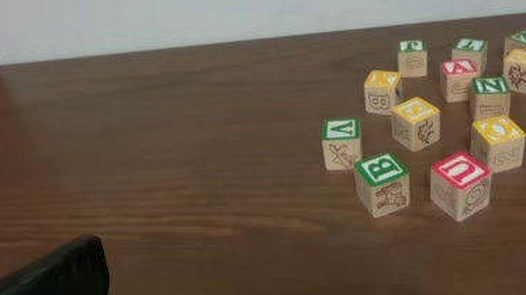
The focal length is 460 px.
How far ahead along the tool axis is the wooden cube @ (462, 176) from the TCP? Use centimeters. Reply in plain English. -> The approach depth from the fingertips to the wooden cube @ (462, 176) is about 18.3 cm.
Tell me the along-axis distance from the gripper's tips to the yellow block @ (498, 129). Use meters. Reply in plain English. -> In the gripper's forward direction, the gap from the tips to the yellow block @ (498, 129) measures 0.229 m.
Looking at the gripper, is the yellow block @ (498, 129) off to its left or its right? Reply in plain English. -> The yellow block @ (498, 129) lies to the gripper's right.
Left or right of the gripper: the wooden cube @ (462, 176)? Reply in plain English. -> To bring the tool in line with the wooden cube @ (462, 176), nudge it right.
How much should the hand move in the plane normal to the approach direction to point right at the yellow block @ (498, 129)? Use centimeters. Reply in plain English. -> The in-plane displacement from the gripper axis to the yellow block @ (498, 129) amounts to 13.2 cm right and 9.8 cm down.
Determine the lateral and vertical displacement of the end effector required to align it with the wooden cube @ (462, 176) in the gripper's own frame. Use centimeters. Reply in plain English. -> To center the wooden cube @ (462, 176) on the tool axis, the gripper moves 9.4 cm right and 10.8 cm down.
